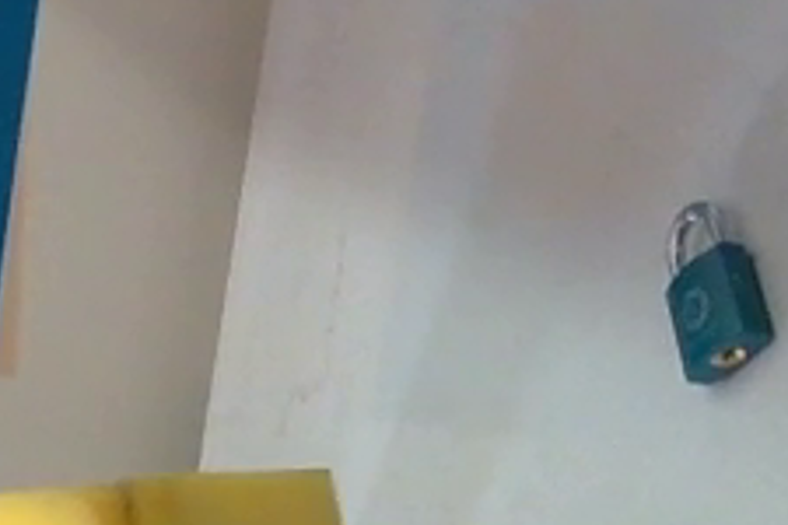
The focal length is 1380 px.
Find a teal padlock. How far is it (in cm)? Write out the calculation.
Pixel: (719, 302)
Opposite edges: (666, 302), (762, 280)
Size in the image = √((762 - 666)² + (302 - 280)²) = 98 px
Actual size ≈ 2.4 cm
Depth = focal length · actual size / size in the image = 1380 · 2.4 / 98 = 33.8 cm
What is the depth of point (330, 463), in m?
0.588
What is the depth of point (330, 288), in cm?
61.9
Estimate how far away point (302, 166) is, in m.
0.690
